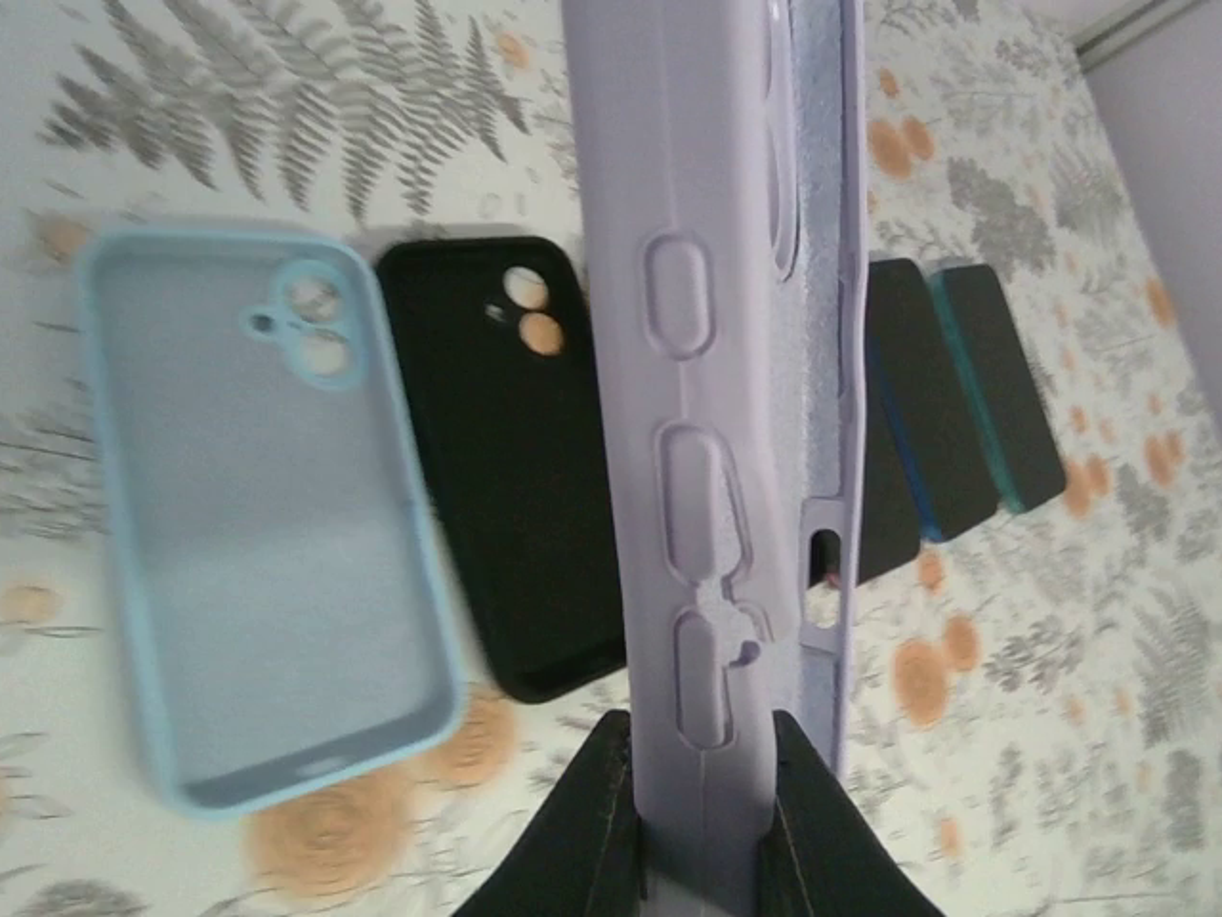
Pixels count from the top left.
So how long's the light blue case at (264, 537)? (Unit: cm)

15.6 cm

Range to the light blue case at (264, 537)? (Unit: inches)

8.8 in

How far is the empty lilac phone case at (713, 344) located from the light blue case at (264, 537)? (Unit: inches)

8.3 in

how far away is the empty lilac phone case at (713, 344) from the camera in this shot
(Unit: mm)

50 mm

